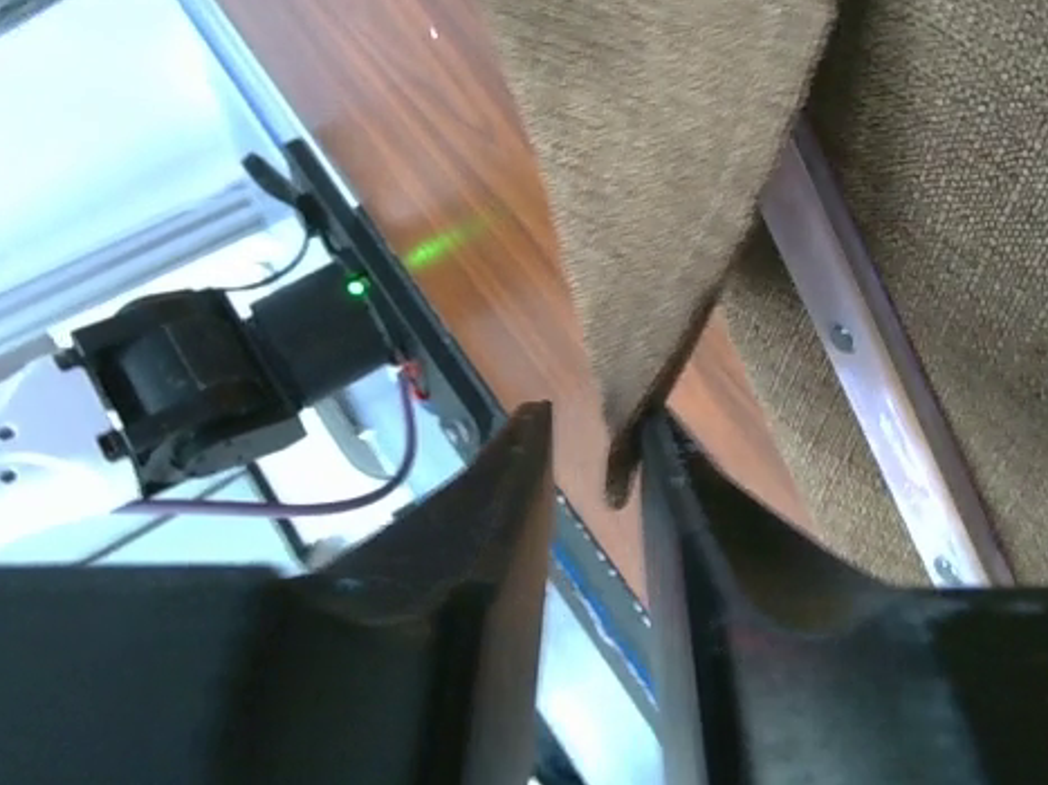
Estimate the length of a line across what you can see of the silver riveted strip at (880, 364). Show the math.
True span ≈ 1.3 cm
Opposite edges: (840, 383), (911, 350)
Apparent span = √((911 - 840)² + (383 - 350)²) = 78 px
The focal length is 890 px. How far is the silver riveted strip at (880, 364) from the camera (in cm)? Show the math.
Depth = focal length · true span / apparent span = 890 · 1.3 / 78 = 14.8 cm
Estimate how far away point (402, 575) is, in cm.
7.6
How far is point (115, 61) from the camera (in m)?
0.607
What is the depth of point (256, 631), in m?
0.033
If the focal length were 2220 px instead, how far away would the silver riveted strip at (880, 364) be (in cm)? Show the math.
Depth = focal length · true span / apparent span = 2220 · 1.3 / 78 = 37.0 cm
